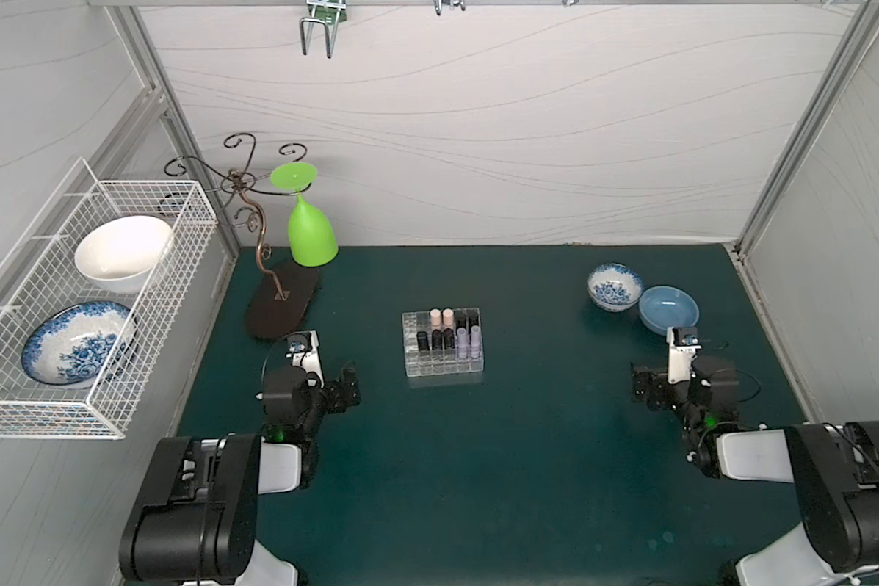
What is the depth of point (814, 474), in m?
0.496
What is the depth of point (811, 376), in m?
1.070
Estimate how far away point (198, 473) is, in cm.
52.1
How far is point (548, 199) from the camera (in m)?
1.199
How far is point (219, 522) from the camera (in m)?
0.457
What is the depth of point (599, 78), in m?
0.972
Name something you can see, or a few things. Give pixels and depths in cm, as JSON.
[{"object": "blue floral plate", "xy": [70, 344], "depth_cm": 65.4}, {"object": "green plastic goblet", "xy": [313, 244], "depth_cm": 94.1}, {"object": "blue floral bowl", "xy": [613, 286], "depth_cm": 114.4}, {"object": "copper wire stand black base", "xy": [274, 311], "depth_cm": 110.4}, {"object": "white bowl", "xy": [123, 262], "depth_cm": 71.9}, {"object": "white wire basket", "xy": [68, 329], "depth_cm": 65.4}]
